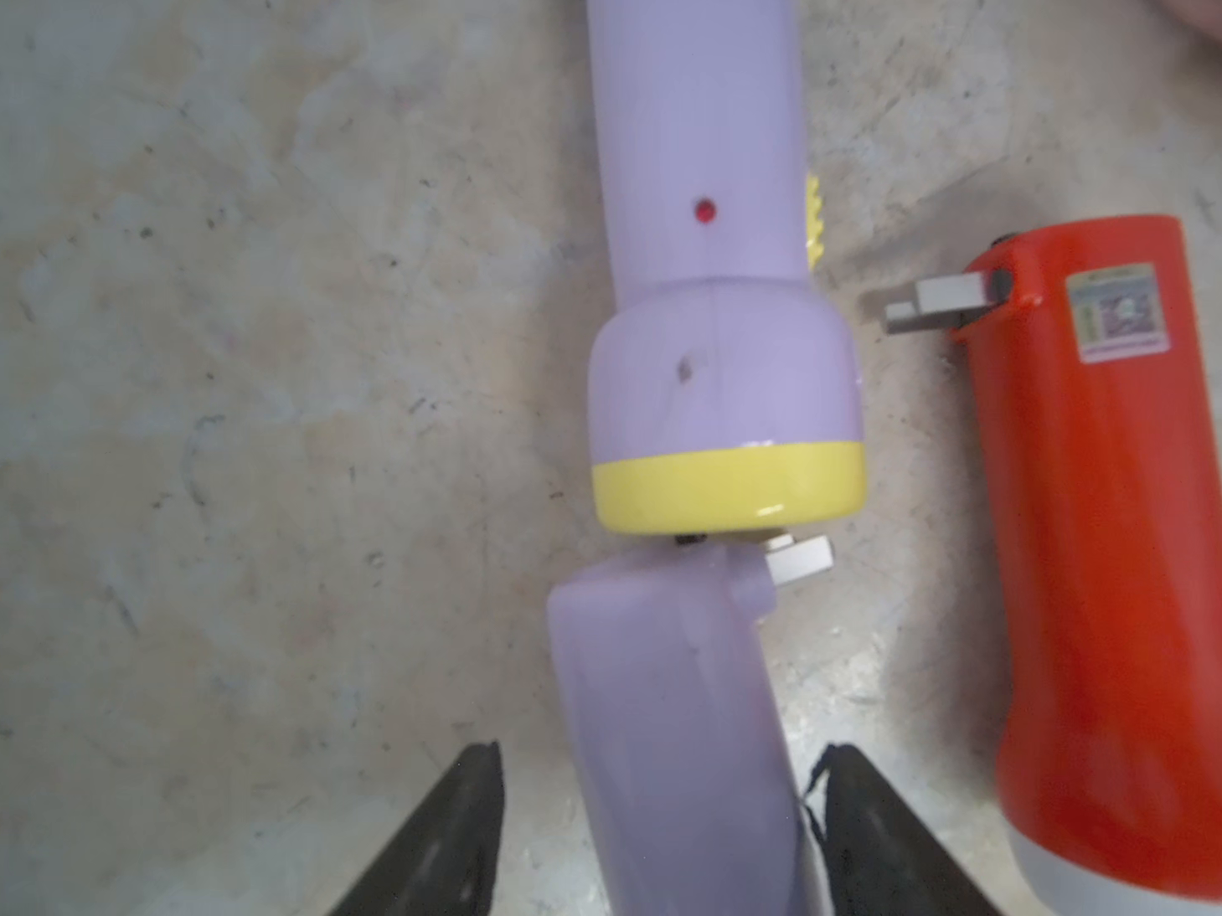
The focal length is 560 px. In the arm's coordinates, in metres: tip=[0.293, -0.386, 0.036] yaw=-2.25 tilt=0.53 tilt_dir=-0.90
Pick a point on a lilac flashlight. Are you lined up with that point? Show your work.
Lilac flashlight: pixel (649, 650)
Spot straight below the gripper: (646, 761)
Gap right in the image ≈ -0.001 m
Gap up in the image ≈ 0.021 m
Image right, in the arm's axes = (cos(yaw), sin(yaw)) = (cos(-2.25), sin(-2.25)) = (-0.628, -0.778)
Image up, in the arm's axes = (-sin(yaw), cos(yaw)) = (0.778, -0.628)
Move = gap right · image right + gap up · image up = -0.001 · (-0.628, -0.778) + 0.021 · (0.778, -0.628) = (0.017, -0.012) m
Target = tip + move = (0.293, -0.386) + (0.017, -0.012) = (0.310, -0.398) m
Length of the move = √(0.017² + (-0.012)²) = 0.021 m
Lined up (within 0.02 m)? 0.021 ≥ 0.02, so no
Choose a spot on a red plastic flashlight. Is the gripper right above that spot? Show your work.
Red plastic flashlight: pixel (1111, 563)
Spot straight below the gripper: (646, 761)
Gap right in the image ≈ 0.076 m
Gap up in the image ≈ 0.032 m
Image right, in the arm's axes = (cos(yaw), sin(yaw)) = (cos(-2.25), sin(-2.25)) = (-0.628, -0.778)
Image up, in the arm's axes = (-sin(yaw), cos(yaw)) = (0.778, -0.628)
Move = gap right · image right + gap up · image up = 0.076 · (-0.628, -0.778) + 0.032 · (0.778, -0.628) = (-0.023, -0.079) m
Target = tip + move = (0.293, -0.386) + (-0.023, -0.079) = (0.270, -0.465) m
Length of the move = √((-0.023)² + (-0.079)²) = 0.082 m
Lined up (within 0.02 m)? 0.082 ≥ 0.02, so no
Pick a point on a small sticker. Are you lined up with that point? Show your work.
Small sticker: pixel (1120, 312)
Spot straight below the gripper: (646, 761)
Gap right in the image ≈ 0.079 m
Gap up in the image ≈ 0.070 m
Image right, in the arm's axes = (cos(yaw), sin(yaw)) = (cos(-2.25), sin(-2.25)) = (-0.628, -0.778)
Image up, in the arm's axes = (-sin(yaw), cos(yaw)) = (0.778, -0.628)
Move = gap right · image right + gap up · image up = 0.079 · (-0.628, -0.778) + 0.070 · (0.778, -0.628) = (0.005, -0.105) m
Target = tip + move = (0.293, -0.386) + (0.005, -0.105) = (0.298, -0.491) m
Length of the move = √(0.005² + (-0.105)²) = 0.105 m
Lined up (within 0.02 m)? 0.105 ≥ 0.02, so no
